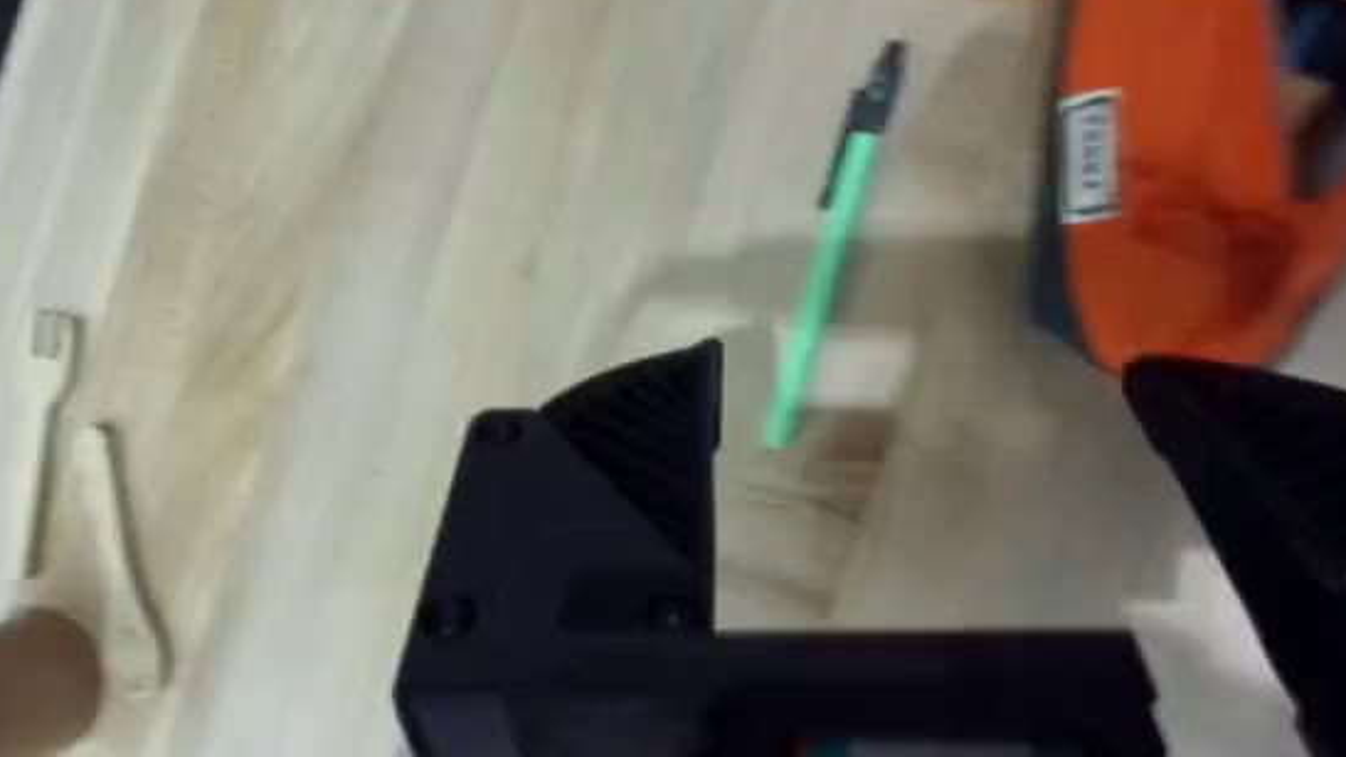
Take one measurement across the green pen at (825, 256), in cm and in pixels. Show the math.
Physical size ≈ 14.6 cm
Opposite edges: (769, 447), (890, 40)
Apparent size = √((890 − 769)² + (447 − 40)²) = 425 px
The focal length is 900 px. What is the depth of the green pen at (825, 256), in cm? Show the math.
Depth = focal length × physical size ÷ apparent size = 900 × 14.6 ÷ 425 = 30.9 cm
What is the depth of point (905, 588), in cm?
30.5
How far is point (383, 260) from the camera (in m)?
0.35
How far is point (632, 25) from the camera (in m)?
0.34
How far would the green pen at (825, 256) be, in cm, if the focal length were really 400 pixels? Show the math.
Depth = focal length × physical size ÷ apparent size = 400 × 14.6 ÷ 425 = 13.7 cm
